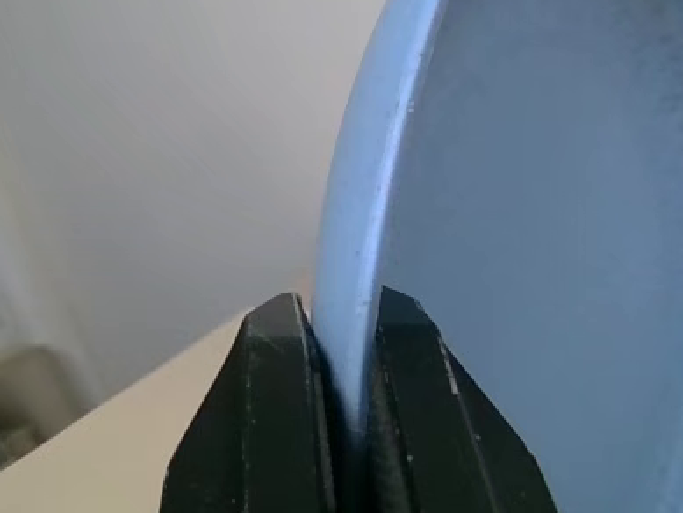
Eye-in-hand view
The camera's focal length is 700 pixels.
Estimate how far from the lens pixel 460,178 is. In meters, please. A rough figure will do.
Maybe 0.12 m.

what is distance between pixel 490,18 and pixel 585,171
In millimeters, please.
They're about 55 mm apart.

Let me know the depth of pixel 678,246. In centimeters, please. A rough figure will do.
20 cm or so.

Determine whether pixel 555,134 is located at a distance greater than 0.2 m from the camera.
No

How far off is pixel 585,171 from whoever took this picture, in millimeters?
Looks like 168 mm.

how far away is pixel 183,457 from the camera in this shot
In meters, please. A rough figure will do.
Maybe 0.06 m.

